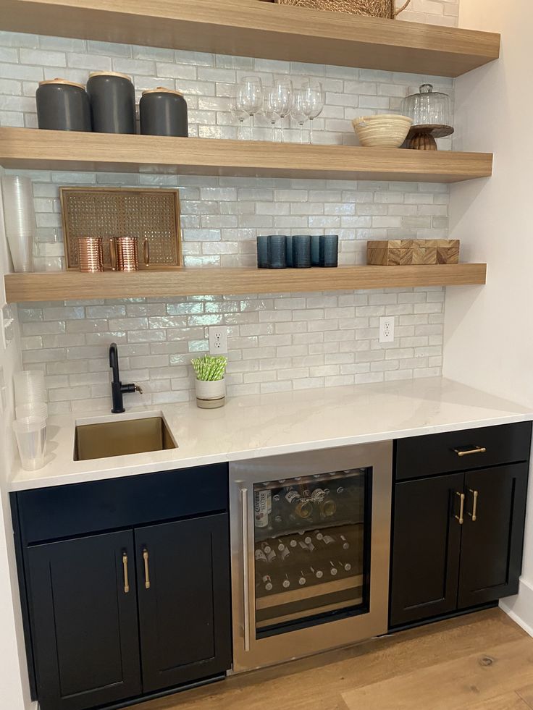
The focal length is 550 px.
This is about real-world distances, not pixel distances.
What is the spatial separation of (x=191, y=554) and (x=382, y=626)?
885 millimetres

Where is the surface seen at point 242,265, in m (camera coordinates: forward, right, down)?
(2.41, -0.11, -0.39)

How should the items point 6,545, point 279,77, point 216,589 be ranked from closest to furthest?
point 6,545 < point 216,589 < point 279,77

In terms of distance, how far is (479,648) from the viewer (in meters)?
2.23

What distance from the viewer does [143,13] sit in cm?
185

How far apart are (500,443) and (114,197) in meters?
1.83

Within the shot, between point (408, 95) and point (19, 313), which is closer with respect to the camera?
point (19, 313)

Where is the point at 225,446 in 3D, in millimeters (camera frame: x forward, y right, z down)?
(1907, -141, 316)

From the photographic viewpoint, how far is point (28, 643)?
1.76 m

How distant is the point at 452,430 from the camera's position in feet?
7.03

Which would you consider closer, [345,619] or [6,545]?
[6,545]

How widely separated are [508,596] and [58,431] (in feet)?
6.63

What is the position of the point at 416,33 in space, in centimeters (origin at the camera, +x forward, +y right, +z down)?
(217, 59, -126)

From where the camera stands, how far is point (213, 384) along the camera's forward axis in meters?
2.31

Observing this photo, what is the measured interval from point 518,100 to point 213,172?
1258mm

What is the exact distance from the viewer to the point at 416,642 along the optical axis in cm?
227

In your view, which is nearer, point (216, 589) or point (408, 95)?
point (216, 589)

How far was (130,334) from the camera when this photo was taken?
2.32m

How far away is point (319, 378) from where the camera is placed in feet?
8.66

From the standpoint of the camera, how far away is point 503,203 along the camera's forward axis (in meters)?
2.35

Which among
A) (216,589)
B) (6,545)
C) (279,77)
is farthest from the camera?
(279,77)

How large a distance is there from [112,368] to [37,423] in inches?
20.2

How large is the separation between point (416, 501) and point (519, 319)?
2.87 ft
